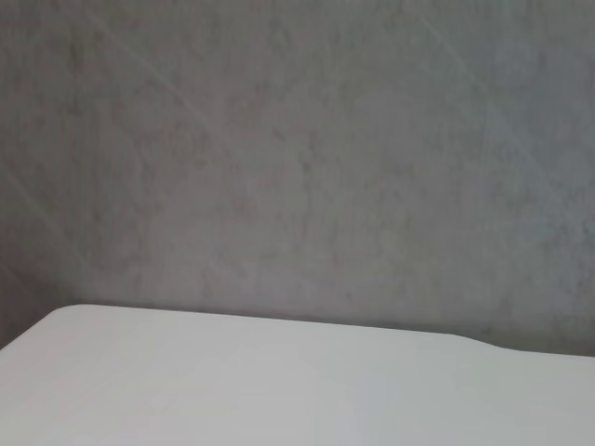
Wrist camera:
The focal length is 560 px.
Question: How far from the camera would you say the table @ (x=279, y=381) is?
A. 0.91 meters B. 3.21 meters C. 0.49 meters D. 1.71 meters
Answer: C

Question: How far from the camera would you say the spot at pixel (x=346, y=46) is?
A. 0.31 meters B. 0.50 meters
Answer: B

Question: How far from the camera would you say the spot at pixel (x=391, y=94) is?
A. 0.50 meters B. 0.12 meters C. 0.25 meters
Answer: A

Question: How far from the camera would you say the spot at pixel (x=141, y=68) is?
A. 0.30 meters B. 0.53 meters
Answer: B

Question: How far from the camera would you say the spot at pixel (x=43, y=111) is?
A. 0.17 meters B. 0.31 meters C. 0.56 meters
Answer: C

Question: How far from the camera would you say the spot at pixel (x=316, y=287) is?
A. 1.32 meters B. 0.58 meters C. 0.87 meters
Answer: B

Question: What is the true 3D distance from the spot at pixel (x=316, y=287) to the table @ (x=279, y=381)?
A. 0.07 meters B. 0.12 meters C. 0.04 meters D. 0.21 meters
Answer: B

